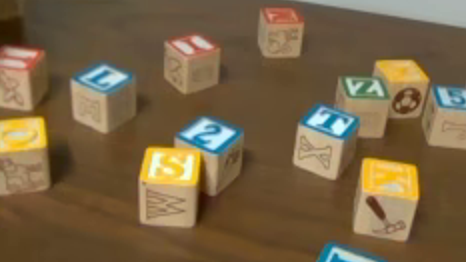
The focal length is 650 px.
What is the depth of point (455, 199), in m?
0.391
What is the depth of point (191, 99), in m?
0.458
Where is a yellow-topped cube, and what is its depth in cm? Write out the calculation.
Position in the image: (17, 135)
Opposite edges: (15, 118), (23, 192)
Size in the image = √((23 - 15)² + (192 - 118)²) = 74 px
Real size ≈ 4.1 cm
Depth = focal length × real size / size in the image = 650 × 4.1 / 74 = 36.0 cm
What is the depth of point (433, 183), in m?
0.402
